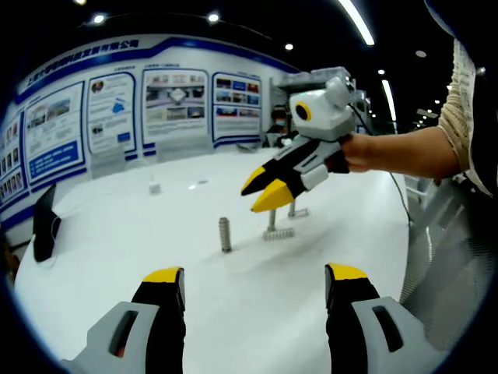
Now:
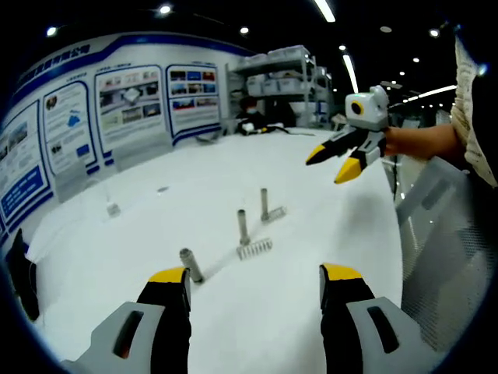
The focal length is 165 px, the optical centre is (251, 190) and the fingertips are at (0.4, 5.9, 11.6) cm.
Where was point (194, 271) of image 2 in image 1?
[226, 240]
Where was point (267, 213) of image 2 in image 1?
[293, 211]
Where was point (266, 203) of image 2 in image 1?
[294, 204]
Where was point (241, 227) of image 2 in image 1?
[270, 217]
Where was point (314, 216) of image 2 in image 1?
[333, 218]
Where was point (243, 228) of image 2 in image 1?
[272, 219]
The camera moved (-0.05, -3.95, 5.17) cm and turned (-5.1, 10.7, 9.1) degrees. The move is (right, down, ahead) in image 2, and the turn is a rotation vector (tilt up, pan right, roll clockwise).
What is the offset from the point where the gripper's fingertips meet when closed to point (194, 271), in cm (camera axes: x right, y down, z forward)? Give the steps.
Match in image 1: (226, 240)
Lens distortion: too large to triangulate
Depth by eye ≈ 17.2 cm
Right of the camera ≈ -6.7 cm
Down from the camera ≈ 9.6 cm
From the fingertips = (right, down, depth) − fingertips = (-6.7, 9.6, 17.2) − (0.4, 5.9, 11.6) = (-7.1, 3.7, 5.6) cm
Would closing now pinch that exact spot? no
